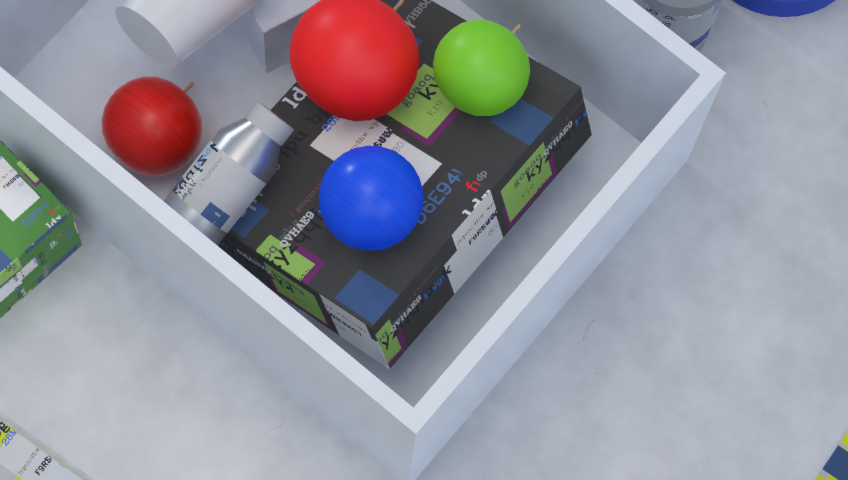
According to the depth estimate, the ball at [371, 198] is five feet from the camera.
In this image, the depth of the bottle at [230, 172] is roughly five feet.
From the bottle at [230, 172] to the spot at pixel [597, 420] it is one foot.
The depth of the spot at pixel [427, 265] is five feet.
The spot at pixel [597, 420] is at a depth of five feet.
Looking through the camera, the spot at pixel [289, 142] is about five feet away.
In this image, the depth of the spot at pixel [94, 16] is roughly six feet.
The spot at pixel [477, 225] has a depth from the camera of five feet.
